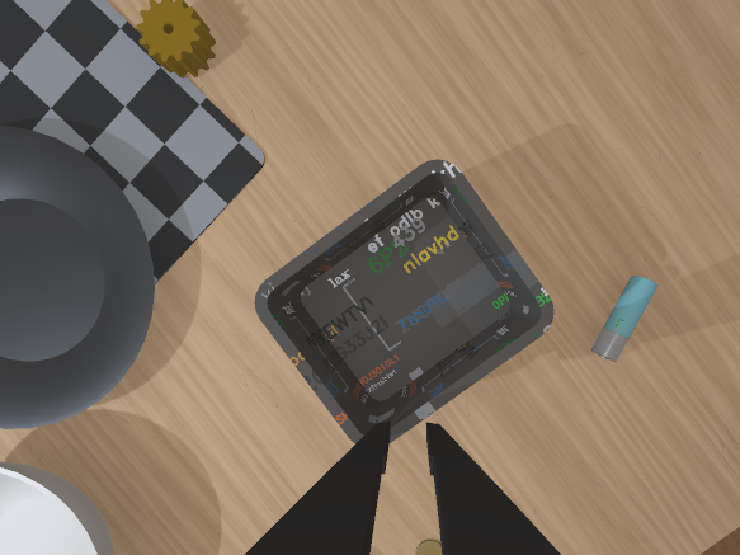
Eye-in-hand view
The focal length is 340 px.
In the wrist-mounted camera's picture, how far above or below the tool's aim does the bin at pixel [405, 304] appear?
2.2 inches up

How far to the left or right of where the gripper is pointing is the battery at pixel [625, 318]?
4.8 inches right

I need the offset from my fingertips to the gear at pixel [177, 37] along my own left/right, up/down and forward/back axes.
4.9 inches left / 7.9 inches up / 1.2 inches forward

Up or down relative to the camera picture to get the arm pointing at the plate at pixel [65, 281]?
up

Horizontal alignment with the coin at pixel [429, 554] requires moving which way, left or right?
right

